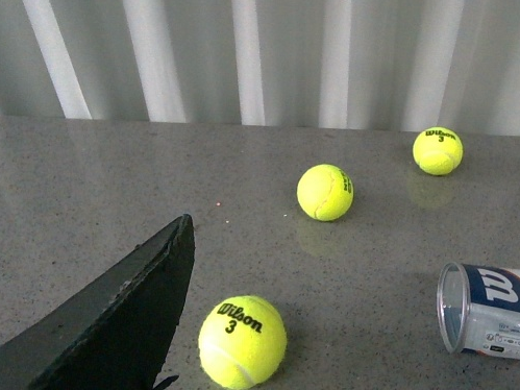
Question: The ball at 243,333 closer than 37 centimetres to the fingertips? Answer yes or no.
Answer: yes

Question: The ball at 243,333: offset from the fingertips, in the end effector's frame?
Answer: left: 6.8 centimetres; down: 20.6 centimetres; forward: 12.1 centimetres

